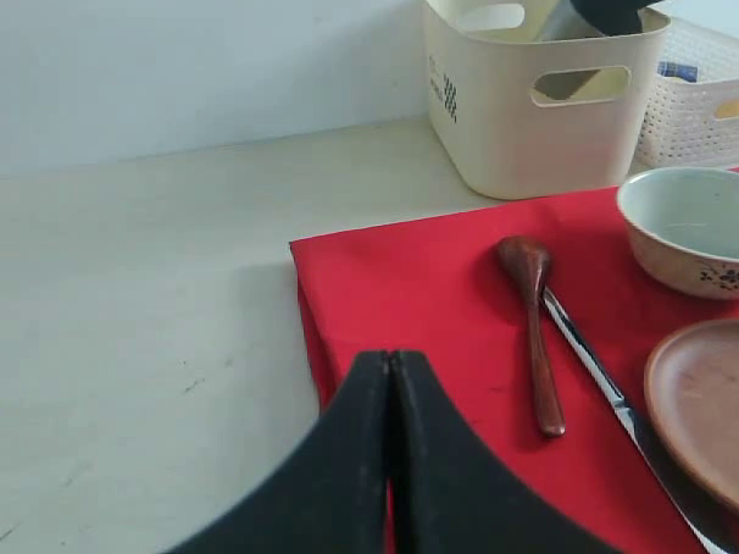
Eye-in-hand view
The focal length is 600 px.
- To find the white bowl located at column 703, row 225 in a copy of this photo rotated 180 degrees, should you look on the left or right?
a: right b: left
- b
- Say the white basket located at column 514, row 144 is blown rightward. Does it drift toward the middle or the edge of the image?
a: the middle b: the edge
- b
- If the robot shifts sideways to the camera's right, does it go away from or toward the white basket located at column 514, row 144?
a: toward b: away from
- a
